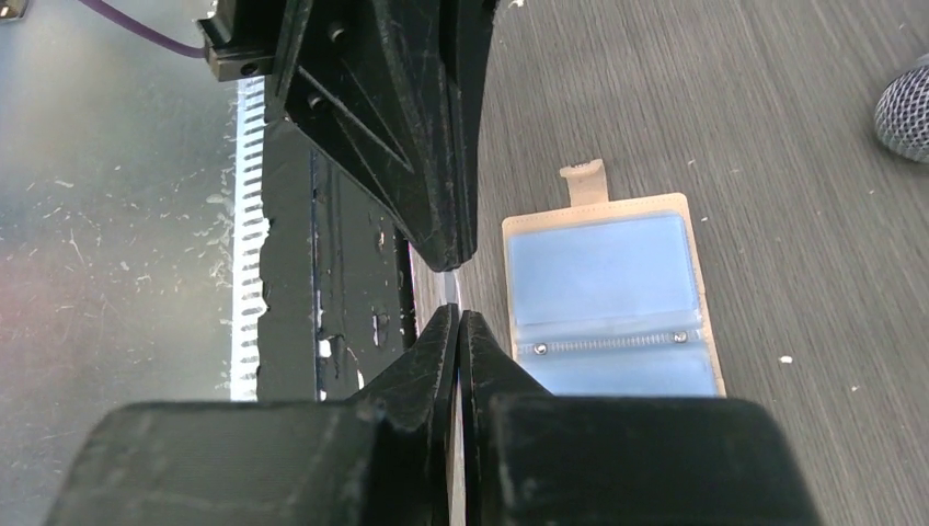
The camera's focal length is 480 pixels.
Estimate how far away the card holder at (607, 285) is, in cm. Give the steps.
Physical size ≈ 10.3 cm
Edges: (507, 290), (701, 275)
Size in pixels = √((701 − 507)² + (290 − 275)²) = 195 px
Depth = focal length × physical size ÷ size in pixels = 480 × 10.3 ÷ 195 = 25.4 cm
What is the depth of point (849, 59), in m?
0.255
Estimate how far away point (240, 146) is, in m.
0.364
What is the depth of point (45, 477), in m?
0.339
